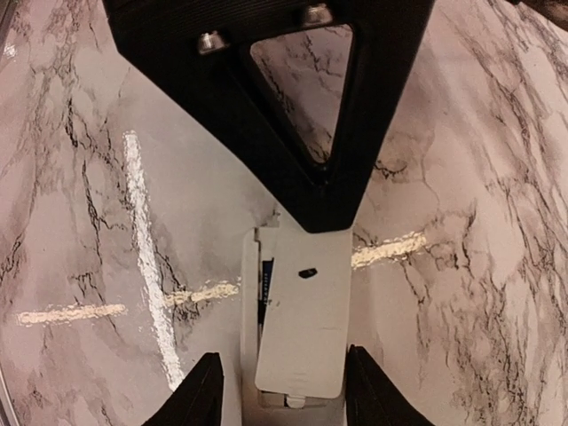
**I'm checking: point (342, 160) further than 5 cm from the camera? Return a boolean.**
true

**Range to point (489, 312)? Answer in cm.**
11.4

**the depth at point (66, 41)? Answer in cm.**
13.3

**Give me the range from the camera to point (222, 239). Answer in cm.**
11.7

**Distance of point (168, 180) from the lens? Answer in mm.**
120

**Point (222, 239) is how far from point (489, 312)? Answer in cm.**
12.6

